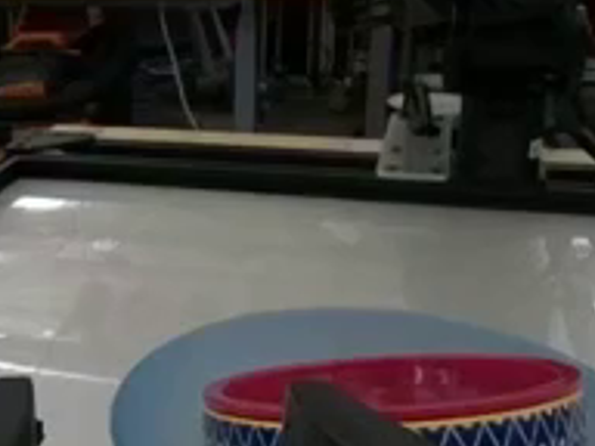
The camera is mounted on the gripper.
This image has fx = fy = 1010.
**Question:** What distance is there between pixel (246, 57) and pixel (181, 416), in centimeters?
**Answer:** 260.9 cm

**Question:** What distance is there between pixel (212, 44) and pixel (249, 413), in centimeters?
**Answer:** 290.7 cm

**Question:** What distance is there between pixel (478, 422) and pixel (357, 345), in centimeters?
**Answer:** 11.9 cm

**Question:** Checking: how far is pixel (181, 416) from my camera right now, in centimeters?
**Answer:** 35.4 cm

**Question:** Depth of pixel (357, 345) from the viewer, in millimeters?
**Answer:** 398 mm

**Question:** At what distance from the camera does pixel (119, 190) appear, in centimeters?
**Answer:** 74.5 cm

